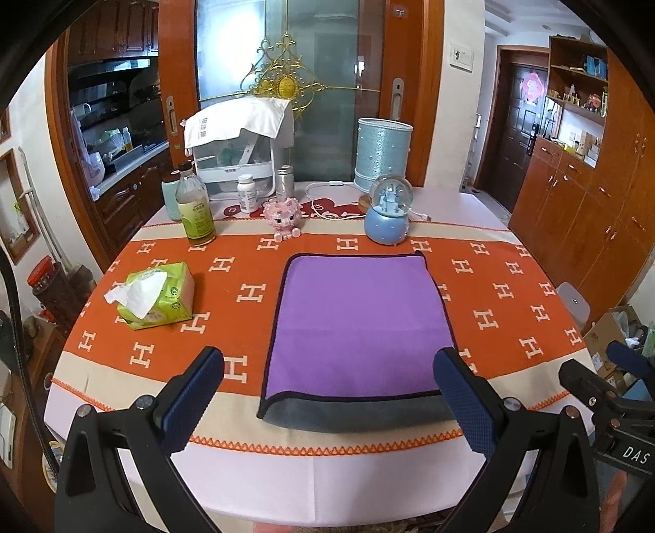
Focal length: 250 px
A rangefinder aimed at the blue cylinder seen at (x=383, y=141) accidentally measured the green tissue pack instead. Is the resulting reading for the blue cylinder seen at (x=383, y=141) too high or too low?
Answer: too low
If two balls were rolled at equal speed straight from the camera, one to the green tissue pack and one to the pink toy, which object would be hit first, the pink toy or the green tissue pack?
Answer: the green tissue pack
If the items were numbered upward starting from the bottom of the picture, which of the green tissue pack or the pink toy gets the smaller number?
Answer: the green tissue pack
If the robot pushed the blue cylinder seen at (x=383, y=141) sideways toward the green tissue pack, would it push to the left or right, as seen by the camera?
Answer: left
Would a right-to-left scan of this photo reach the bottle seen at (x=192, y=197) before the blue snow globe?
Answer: no
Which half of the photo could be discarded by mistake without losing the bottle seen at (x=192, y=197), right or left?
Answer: right
